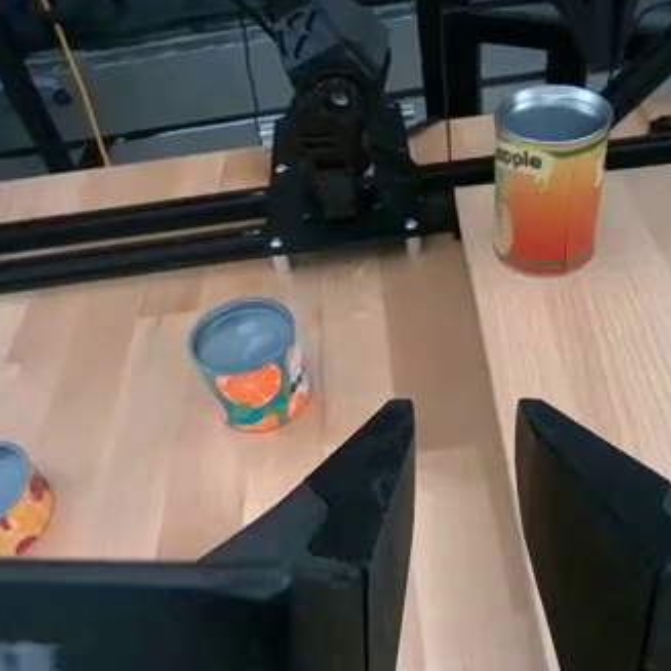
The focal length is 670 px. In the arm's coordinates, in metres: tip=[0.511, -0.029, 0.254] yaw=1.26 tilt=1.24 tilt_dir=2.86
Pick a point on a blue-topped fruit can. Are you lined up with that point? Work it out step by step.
Blue-topped fruit can: at (245, 351)
Spot straight below the gripper: below the image
Offset right in the image ~ -0.118 m
Offset up in the image ~ 0.220 m
Image right, in the arm's axes = (cos(yaw), sin(yaw)) = (cos(1.26), sin(1.26)) = (0.306, 0.952)
Image up, in the arm's axes = (-sin(yaw), cos(yaw)) = (-0.952, 0.306)
Move = offset right * image right + offset up * image up = -0.118 * (0.306, 0.952) + 0.220 * (-0.952, 0.306) = (-0.246, -0.045) m
New position = tip + move = (0.511, -0.029) + (-0.246, -0.045) = (0.265, -0.074) m
Distance to move = sqrt((-0.246)**2 + (-0.045)**2) = 0.250 m
Lined up (within 0.02 m)? 0.250 >= 0.02, so no
